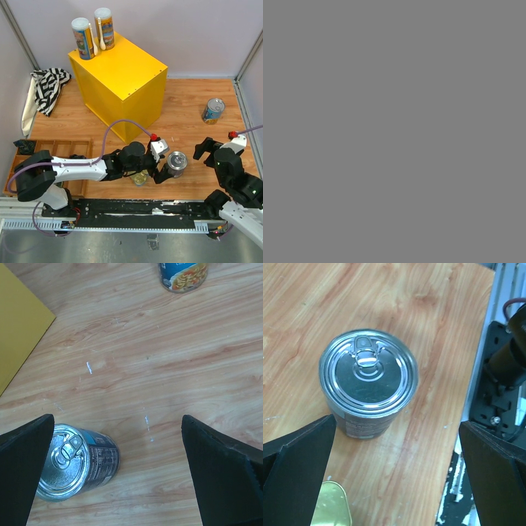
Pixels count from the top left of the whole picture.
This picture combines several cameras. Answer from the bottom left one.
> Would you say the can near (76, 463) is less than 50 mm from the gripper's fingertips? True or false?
False.
